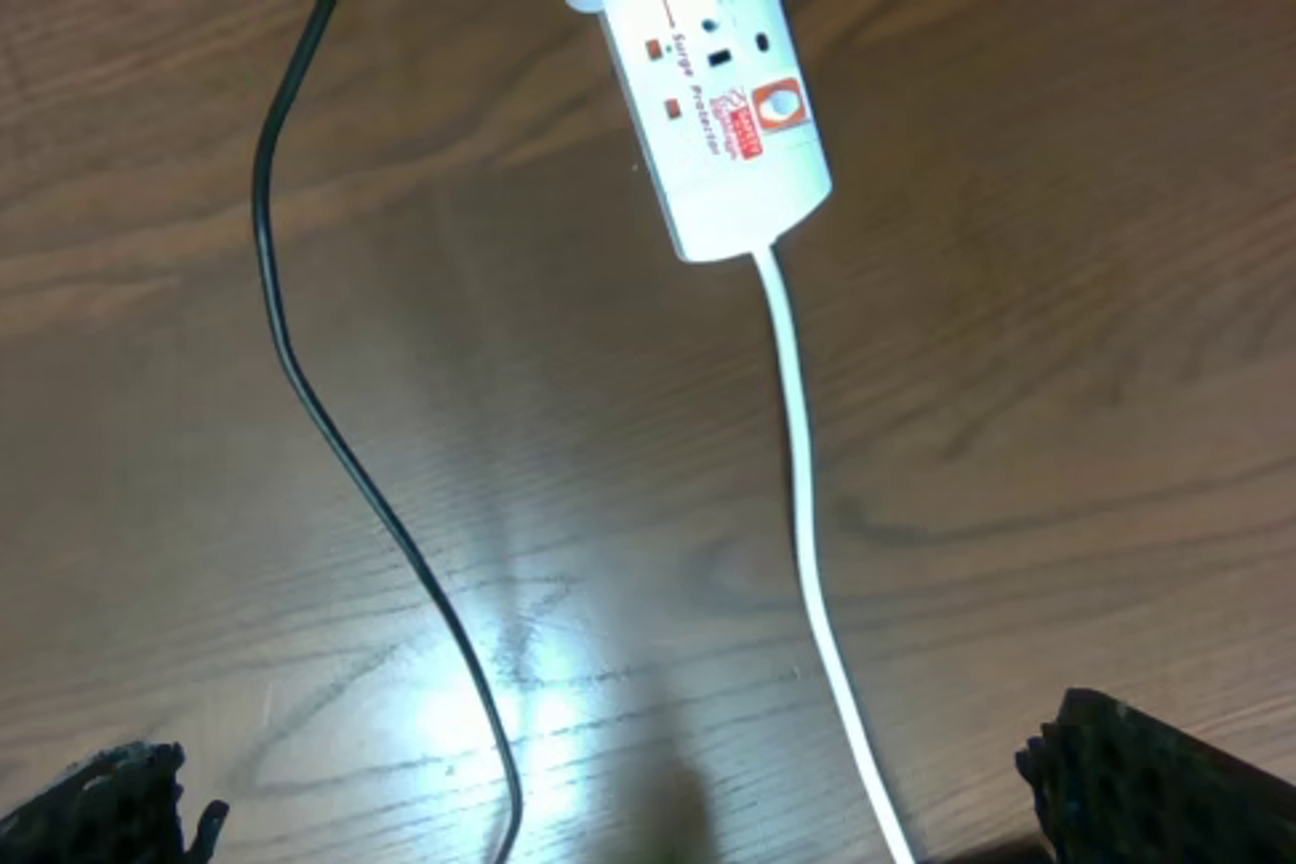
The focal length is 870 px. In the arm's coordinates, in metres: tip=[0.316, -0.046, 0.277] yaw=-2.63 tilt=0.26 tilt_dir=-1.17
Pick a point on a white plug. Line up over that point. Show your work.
White plug: at (708, 65)
Going straight down, the gripper lands at: (563, 441)
Error right in the picture ≈ 0.055 m
Error up in the picture ≈ 0.147 m
Picture right, in the arm's axes = (cos(yaw), sin(yaw)) = (cos(-2.63), sin(-2.63)) = (-0.872, -0.490)
Picture up, in the arm's axes = (-sin(yaw), cos(yaw)) = (0.490, -0.872)
Move = error right × picture right + error up × picture up = 0.055 × (-0.872, -0.490) + 0.147 × (0.490, -0.872) = (0.024, -0.155) m
Target = tip + move = (0.316, -0.046) + (0.024, -0.155) = (0.340, -0.201) m
Distance to move = √(0.024² + (-0.155)²) = 0.157 m
Lined up to begin with (within 0.02 m)? 0.157 ≥ 0.02, so no
